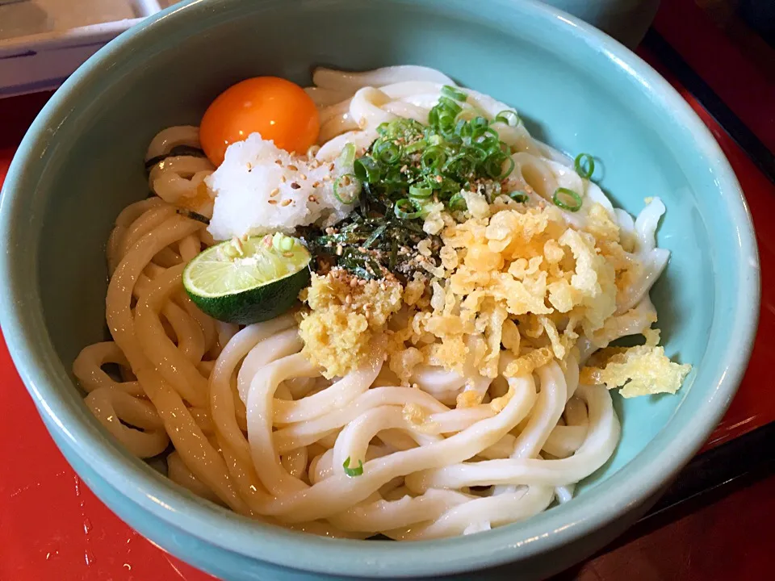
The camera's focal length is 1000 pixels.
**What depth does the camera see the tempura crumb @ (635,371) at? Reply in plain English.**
It's 11.7 inches away.

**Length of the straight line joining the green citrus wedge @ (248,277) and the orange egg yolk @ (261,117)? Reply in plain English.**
~2.7 inches

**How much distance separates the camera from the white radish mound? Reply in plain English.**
Roughly 12.2 inches.

